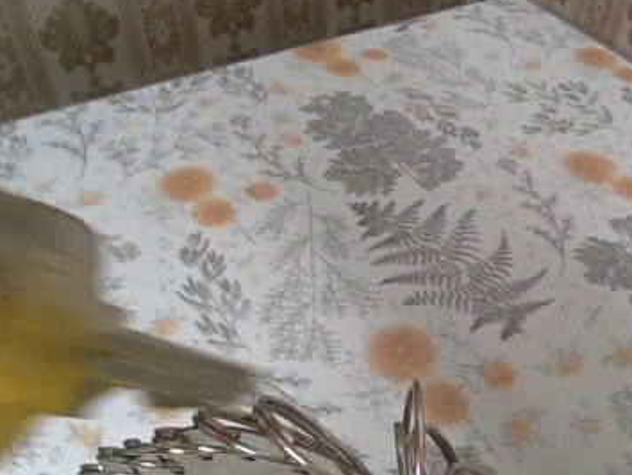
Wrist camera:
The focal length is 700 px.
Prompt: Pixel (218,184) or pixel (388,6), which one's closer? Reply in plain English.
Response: Of the two, pixel (388,6) and pixel (218,184), the one nearest the camera is pixel (218,184).

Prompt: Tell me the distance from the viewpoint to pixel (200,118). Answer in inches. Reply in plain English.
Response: Pixel (200,118) has a depth from the camera of 23.2 in.

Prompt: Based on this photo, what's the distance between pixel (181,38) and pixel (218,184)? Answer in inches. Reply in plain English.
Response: Pixel (181,38) and pixel (218,184) sit about 9.7 in from each other.

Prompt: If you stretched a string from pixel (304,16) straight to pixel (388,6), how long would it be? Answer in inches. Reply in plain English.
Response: Measured in 3D, the distance from pixel (304,16) to pixel (388,6) is 4.2 in.

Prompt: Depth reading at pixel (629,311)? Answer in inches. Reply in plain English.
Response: From where the picture was taken, pixel (629,311) is about 16.4 in away.

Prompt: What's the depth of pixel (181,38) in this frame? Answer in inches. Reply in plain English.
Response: Pixel (181,38) is at a depth of 27.9 in.

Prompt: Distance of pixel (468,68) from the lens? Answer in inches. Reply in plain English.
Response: Seen from the camera, pixel (468,68) lies at a depth of 25.2 in.

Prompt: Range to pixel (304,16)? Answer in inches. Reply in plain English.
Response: The camera sees pixel (304,16) at a depth of 29.8 in.

